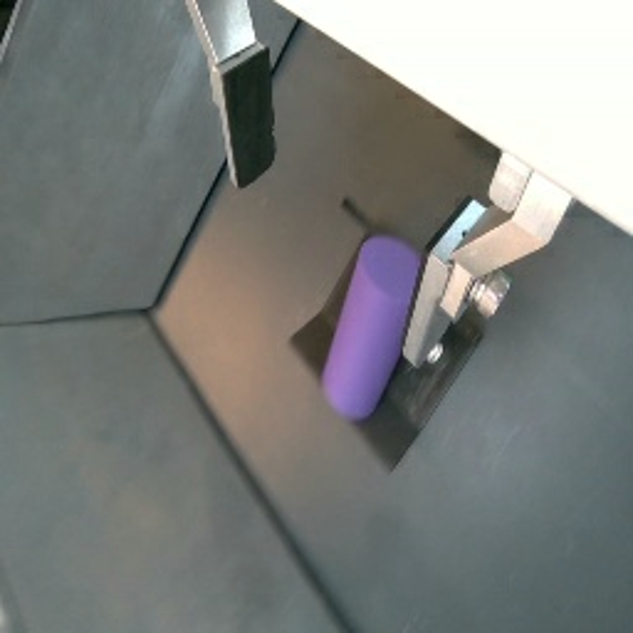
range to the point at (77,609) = 12.6 in.
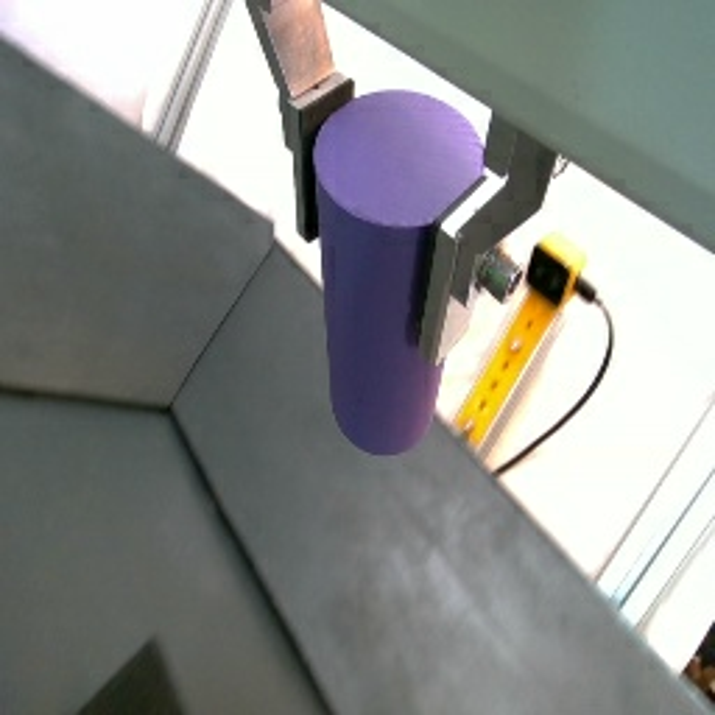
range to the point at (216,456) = 15.9 in.
